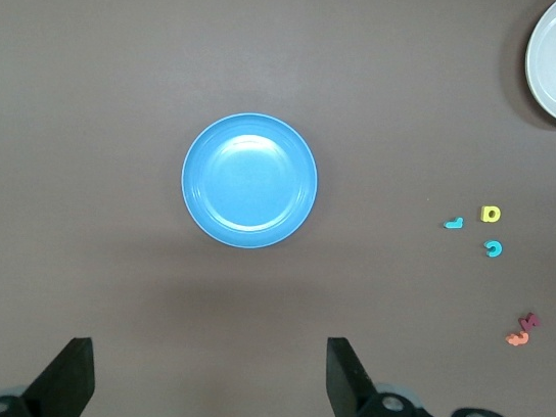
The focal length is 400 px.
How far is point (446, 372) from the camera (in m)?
0.625
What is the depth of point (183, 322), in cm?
62.1
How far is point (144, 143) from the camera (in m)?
0.590
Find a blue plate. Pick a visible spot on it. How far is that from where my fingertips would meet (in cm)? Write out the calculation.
Where the fingertips would meet: at (211, 346), depth ≈ 16.4 cm
Blue plate: at (249, 171), depth ≈ 59.0 cm
Forward = object depth - fingertip depth = 59.0 - 16.4 = 42.6 cm
Right of the fingertips ≈ 3.1 cm
Down from the fingertips ≈ -10.0 cm
Total distance = √(forward² + right² + down²) = √(42.6² + 3.1² + (-10.0)²) = 43.9 cm
